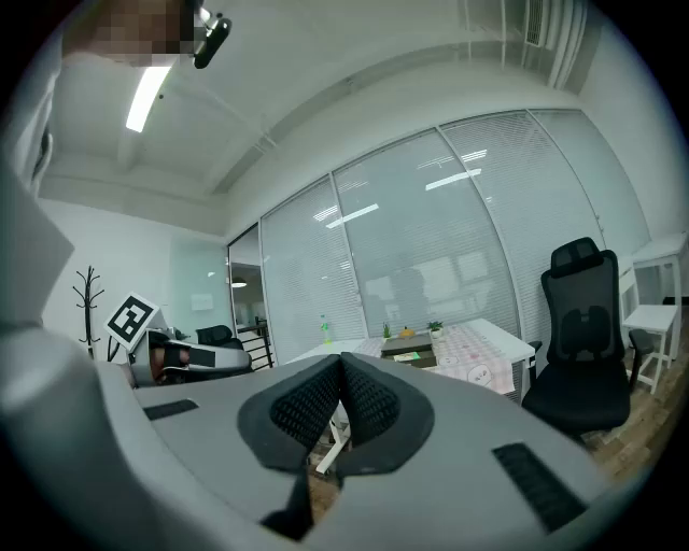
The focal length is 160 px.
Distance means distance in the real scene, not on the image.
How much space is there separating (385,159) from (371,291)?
3.745 feet

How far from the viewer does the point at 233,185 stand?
2455mm

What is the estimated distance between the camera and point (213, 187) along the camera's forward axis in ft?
7.11

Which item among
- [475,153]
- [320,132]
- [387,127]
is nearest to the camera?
[475,153]

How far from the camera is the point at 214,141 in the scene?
1561 mm

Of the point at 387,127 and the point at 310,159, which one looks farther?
the point at 310,159

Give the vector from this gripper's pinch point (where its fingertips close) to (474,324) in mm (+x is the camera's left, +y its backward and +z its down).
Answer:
(-772, -679, 260)

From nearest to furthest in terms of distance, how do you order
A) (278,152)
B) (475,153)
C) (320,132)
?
(475,153) < (320,132) < (278,152)

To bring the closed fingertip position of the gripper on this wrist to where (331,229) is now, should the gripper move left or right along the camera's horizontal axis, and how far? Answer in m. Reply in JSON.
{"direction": "left", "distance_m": 0.114}

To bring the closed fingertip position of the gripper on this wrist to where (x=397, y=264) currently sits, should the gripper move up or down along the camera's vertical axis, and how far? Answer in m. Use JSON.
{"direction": "up", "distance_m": 0.106}

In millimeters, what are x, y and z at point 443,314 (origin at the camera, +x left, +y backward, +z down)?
(-656, -969, 289)

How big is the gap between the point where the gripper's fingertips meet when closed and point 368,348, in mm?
927

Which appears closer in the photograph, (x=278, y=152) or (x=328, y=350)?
(x=328, y=350)

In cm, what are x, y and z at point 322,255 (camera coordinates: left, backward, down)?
(19.7, -142.9, -14.2)

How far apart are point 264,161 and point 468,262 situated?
9.430 feet

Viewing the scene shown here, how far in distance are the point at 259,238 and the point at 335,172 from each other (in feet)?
3.88

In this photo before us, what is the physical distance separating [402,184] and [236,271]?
8.158 ft

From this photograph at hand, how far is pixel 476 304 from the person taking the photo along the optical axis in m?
0.88

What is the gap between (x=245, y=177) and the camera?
90.00 inches

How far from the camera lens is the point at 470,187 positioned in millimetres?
928

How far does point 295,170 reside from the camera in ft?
5.65

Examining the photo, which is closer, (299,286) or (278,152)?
(299,286)

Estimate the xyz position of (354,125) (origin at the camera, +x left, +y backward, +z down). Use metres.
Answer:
(-0.111, -1.422, -1.602)

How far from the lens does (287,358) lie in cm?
149.1

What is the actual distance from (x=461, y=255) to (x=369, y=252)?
655 mm

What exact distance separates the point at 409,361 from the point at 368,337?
24.84 inches

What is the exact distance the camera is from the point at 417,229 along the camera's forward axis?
109.2cm
